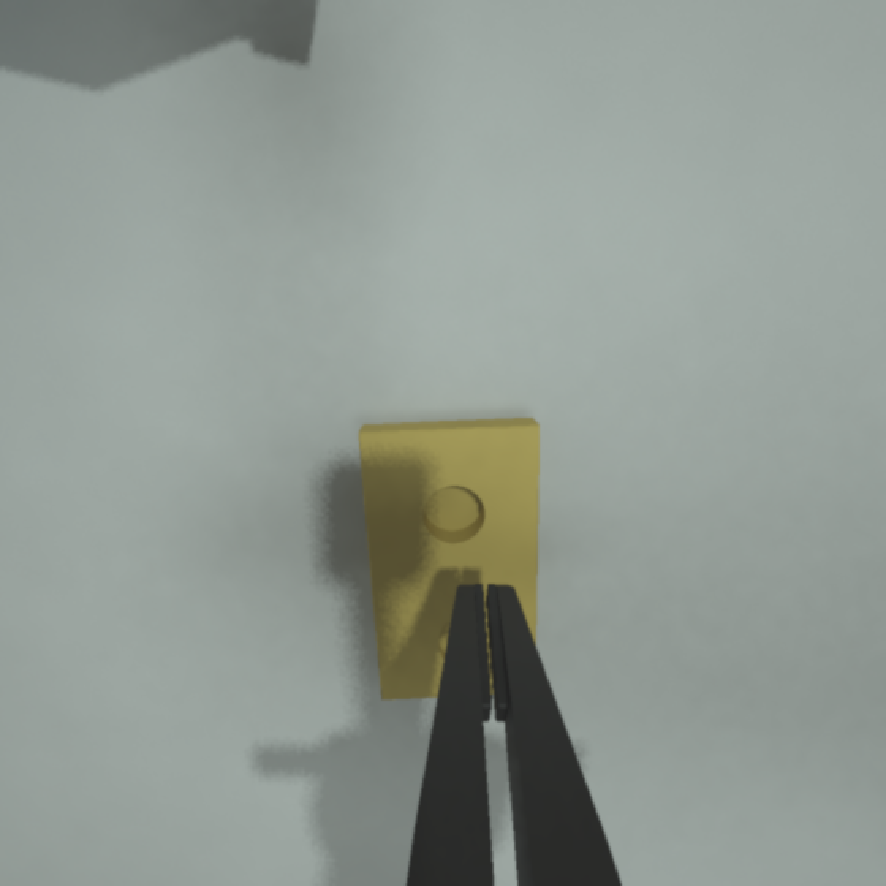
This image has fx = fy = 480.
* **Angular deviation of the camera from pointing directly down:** 15°
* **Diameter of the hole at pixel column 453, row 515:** 1.8 cm
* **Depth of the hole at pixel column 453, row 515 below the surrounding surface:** 0.8 cm
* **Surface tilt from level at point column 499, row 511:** 0°
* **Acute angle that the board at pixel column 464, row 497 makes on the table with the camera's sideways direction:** 88°
